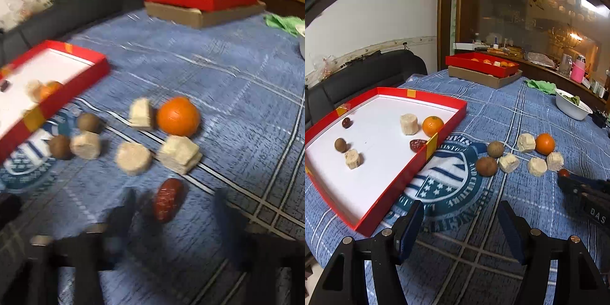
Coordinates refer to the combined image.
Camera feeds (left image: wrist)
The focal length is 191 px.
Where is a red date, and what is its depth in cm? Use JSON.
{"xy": [168, 198], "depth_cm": 12.0}
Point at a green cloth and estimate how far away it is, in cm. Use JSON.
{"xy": [284, 22], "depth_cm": 34.0}
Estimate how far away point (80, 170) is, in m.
0.153
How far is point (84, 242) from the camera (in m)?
0.069
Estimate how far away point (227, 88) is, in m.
0.205
